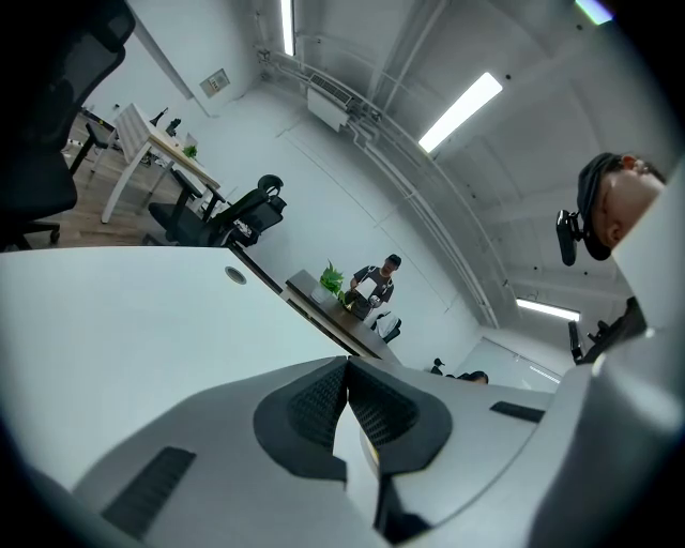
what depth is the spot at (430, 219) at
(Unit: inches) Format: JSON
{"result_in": 104.3}
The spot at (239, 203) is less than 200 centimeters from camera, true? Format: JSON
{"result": true}
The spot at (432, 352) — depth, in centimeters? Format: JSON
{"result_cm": 337.7}
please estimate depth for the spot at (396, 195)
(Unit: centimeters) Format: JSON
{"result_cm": 302.2}
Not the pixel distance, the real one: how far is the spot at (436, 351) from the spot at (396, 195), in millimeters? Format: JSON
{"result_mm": 3672}
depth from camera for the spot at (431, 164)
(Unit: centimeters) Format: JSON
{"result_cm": 250.5}
